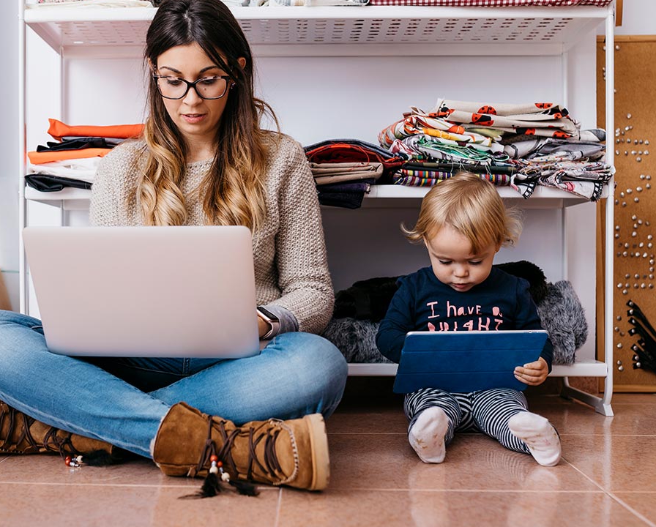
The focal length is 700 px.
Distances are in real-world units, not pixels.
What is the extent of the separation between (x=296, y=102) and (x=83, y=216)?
0.70m

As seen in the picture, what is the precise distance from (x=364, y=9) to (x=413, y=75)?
1.30 feet

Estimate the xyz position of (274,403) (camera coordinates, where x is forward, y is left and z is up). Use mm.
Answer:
(1134, 87, -226)

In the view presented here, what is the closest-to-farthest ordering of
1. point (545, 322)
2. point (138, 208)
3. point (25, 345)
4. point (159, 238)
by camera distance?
point (159, 238) < point (25, 345) < point (138, 208) < point (545, 322)

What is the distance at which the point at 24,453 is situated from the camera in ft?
4.19

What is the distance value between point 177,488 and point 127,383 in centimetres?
21

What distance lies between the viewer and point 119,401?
110 centimetres

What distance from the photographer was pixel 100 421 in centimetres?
112

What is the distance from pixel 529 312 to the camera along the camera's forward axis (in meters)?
1.50

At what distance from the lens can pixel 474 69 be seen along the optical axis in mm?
1991

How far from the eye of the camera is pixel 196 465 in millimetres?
1070

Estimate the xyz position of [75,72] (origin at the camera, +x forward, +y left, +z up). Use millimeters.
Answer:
(2008, 728, 552)

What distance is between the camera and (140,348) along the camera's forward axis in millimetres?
1081

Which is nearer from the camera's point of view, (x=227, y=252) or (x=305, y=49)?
(x=227, y=252)

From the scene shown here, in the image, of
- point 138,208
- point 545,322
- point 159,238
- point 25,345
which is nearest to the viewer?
point 159,238

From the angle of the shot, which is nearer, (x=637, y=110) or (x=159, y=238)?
(x=159, y=238)

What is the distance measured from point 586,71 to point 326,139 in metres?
0.78

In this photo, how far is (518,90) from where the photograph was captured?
2.00 m

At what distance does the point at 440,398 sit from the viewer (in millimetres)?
1402

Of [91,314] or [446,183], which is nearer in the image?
[91,314]

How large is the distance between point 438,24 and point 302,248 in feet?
2.46

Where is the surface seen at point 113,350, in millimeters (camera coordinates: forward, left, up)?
(1101, 336, -136)

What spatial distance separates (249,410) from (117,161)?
63 cm
